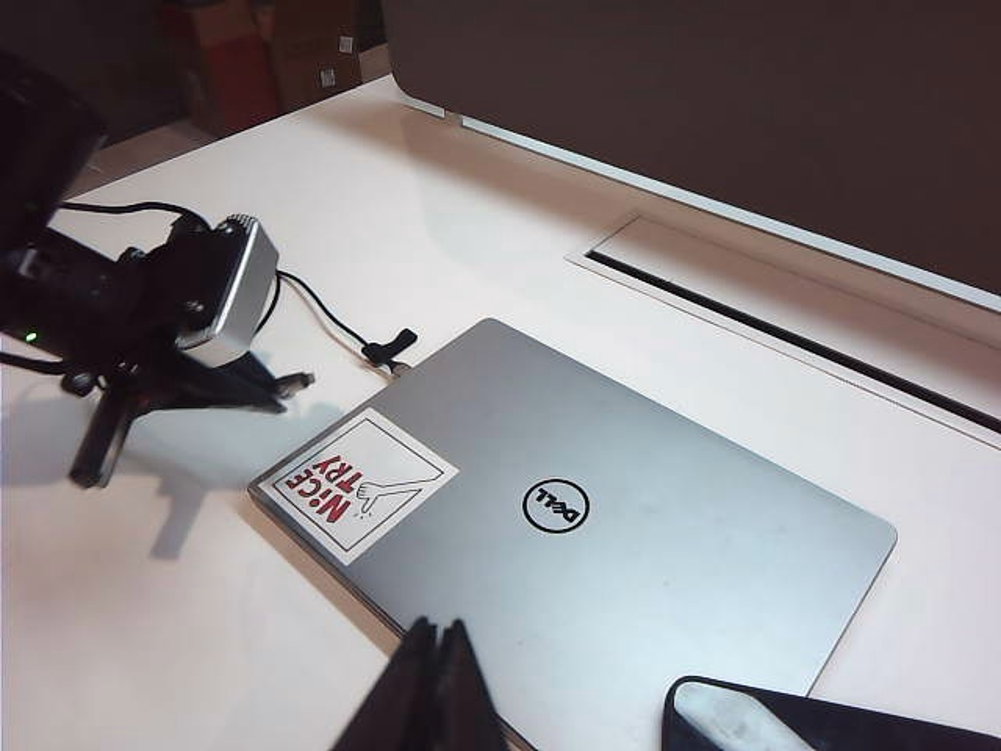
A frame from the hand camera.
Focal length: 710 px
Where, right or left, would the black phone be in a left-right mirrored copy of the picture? left
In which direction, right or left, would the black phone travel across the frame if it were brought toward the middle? left
